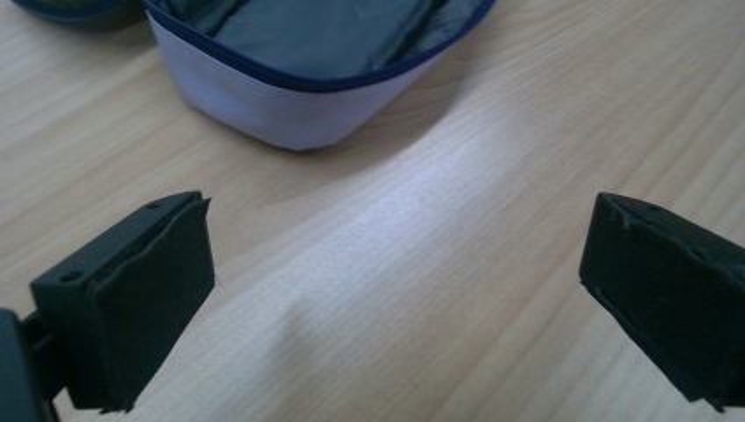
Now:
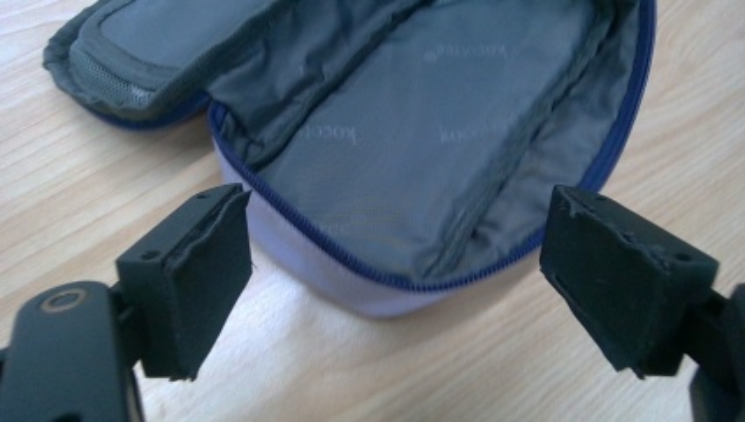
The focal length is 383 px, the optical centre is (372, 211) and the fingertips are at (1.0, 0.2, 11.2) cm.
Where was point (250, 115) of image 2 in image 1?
[183, 3]
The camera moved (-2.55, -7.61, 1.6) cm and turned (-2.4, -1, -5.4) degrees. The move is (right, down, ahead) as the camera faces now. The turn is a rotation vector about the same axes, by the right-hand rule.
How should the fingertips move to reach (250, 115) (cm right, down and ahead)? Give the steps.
Match in image 1: (183, 3)
Lens distortion: small
Corrected for the turn = (183, 3) rotated by (2.4, 1, 5.4) degrees = (208, -33)
Disparity in y = -33 − 115 = -148 px
Pixels from centre = -33 − 211 = -244 px
Depth = (focal length × move down − pixels from centre × move ahead) / disparity = (383 × (-7.61) − (-244) × 1.6) / (-148) = (-2914.63 − (-390.4)) / (-148) = -2524.23 / (-148) = 17.1 cm
Right of the camera = (x − centre x) × depth / focal length = (250 − 372) × 17.1 / 383 = -5.4 cm
Down from the camera = (y − centre y) × depth / focal length = (115 − 211) × 17.1 / 383 = -4.3 cm
Offset = (right, down, depth) − fingertips = (-5.4, -4.3, 17.1) − (1.0, 0.2, 11.2) = (-6.4, -4.5, 5.9) cm
Is that point where the fingertips would close? no
